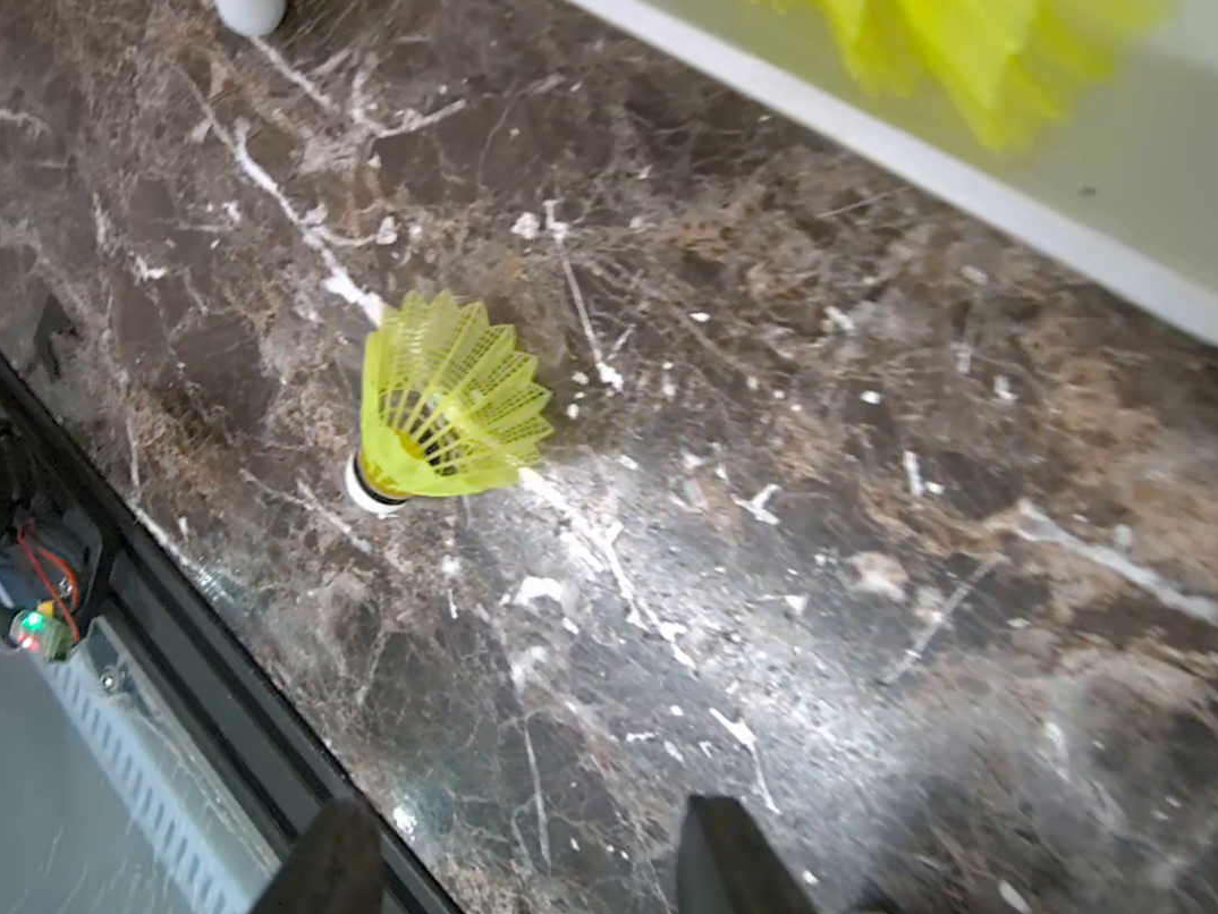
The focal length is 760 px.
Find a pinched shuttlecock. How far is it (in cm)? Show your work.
Pixel: (454, 429)
Endpoints: (441, 495), (472, 302)
Size in the image = √((472 - 441)² + (495 - 302)²) = 195 px
True size ≈ 6.2 cm
Distance from the camera = focal length · true size / size in the image = 760 · 6.2 / 195 = 24.2 cm
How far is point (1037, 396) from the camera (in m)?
0.18
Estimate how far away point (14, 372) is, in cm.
45.7
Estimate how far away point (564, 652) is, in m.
0.26
